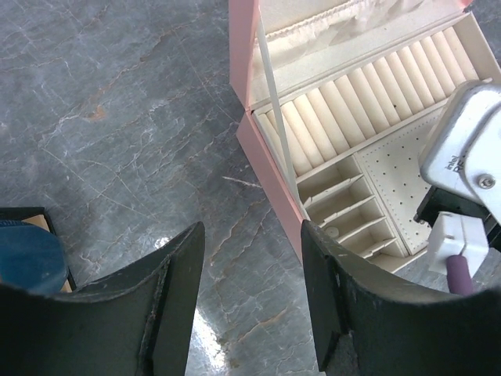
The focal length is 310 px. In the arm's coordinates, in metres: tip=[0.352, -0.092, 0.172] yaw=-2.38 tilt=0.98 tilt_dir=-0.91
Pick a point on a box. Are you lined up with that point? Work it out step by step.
Box: pixel (343, 84)
Going straight down, the gripper lands at: (230, 223)
Error right in the image ≈ 0.092 m
Error up in the image ≈ 0.120 m
Image right, in the arm's axes = (cos(yaw), sin(yaw)) = (cos(-2.38), sin(-2.38)) = (-0.724, -0.690)
Image up, in the arm's axes = (-sin(yaw), cos(yaw)) = (0.690, -0.724)
Move = error right × image right + error up × image up = 0.092 × (-0.724, -0.690) + 0.120 × (0.690, -0.724) = (0.016, -0.150) m
New position = tip + move = (0.352, -0.092) + (0.016, -0.150) = (0.368, -0.242) m
Distance to move = √(0.016² + (-0.150)²) = 0.151 m
Lined up (within 0.02 m)? 0.151 ≥ 0.02, so no
